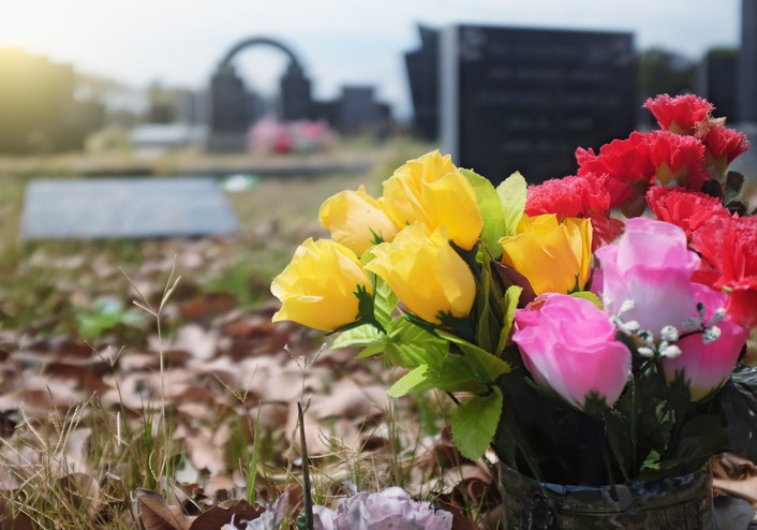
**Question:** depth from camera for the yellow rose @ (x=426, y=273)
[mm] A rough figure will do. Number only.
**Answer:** 815

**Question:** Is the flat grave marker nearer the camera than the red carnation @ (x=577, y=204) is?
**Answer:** no

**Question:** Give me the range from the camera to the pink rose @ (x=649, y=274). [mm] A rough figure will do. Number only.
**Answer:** 803

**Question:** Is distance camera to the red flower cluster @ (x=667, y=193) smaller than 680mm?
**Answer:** no

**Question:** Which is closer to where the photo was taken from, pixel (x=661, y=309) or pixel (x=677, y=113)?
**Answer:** pixel (x=661, y=309)

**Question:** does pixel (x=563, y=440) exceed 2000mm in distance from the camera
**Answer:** no

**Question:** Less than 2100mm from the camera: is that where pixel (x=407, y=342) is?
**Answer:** yes

